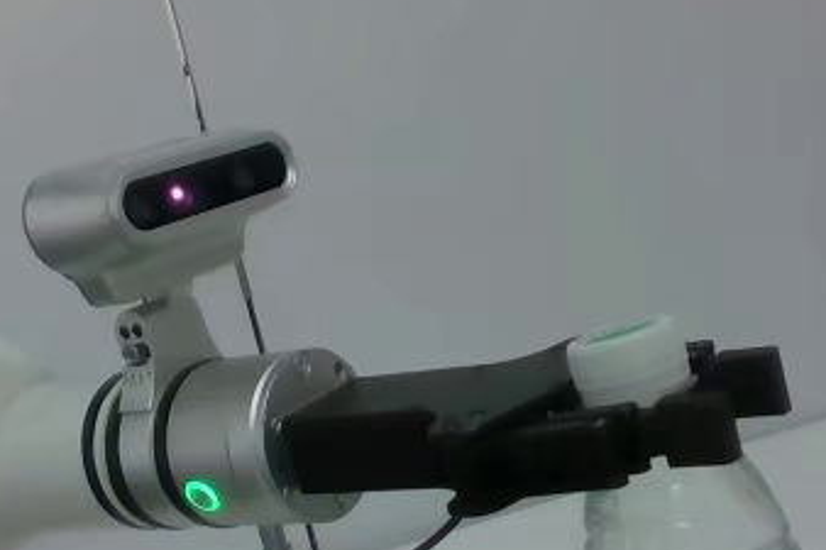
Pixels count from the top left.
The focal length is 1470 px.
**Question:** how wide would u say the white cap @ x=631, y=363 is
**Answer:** about 2.2 cm

